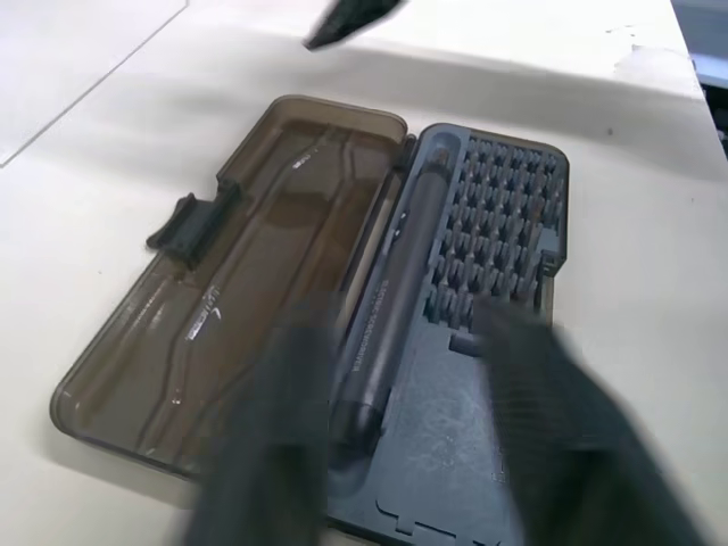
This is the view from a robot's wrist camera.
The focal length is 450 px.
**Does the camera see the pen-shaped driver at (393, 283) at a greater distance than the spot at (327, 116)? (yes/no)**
no

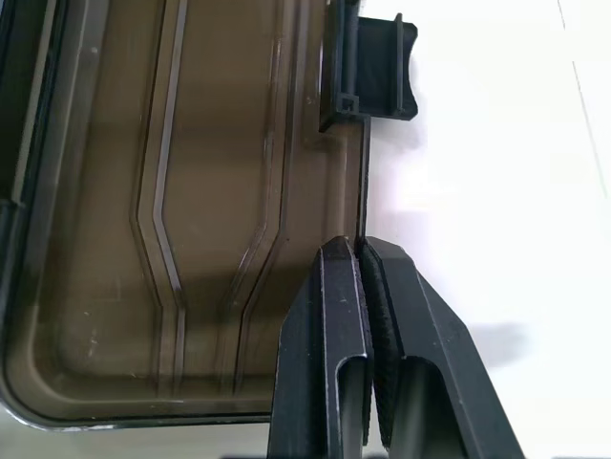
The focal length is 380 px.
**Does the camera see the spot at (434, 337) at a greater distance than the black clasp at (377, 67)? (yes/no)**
no

